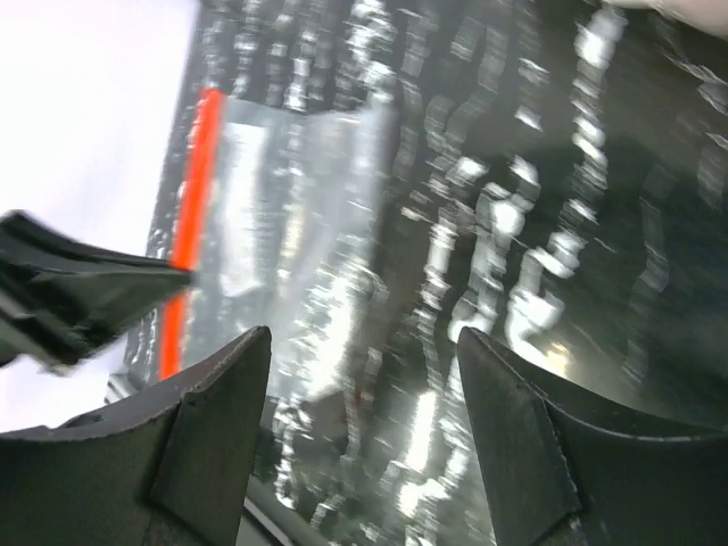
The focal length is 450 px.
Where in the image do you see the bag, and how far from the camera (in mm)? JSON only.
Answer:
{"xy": [308, 193], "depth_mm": 431}

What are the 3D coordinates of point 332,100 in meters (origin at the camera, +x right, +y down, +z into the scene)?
(-0.034, -0.171, 0.428)

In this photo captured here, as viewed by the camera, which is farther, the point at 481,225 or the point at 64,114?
the point at 64,114

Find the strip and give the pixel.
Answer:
(193,182)

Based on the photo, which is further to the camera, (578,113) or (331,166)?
(331,166)

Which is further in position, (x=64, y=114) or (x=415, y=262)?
(x=64, y=114)

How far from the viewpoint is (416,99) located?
34.4cm

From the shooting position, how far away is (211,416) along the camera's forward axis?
0.301ft

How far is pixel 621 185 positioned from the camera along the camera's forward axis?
22.6 cm

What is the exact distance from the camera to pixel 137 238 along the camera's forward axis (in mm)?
797

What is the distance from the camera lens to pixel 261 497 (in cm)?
41.1

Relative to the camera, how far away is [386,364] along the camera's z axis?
0.323 meters

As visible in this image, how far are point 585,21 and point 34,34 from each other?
79.3 centimetres

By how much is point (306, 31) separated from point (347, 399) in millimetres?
394

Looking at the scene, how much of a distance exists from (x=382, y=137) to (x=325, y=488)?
286 mm

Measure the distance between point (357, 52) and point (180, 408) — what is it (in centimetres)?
40.5

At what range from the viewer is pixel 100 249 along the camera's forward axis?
0.314 metres

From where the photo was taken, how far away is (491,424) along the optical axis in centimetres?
10.8

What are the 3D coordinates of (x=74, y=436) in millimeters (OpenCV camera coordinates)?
(-38, 21, 57)
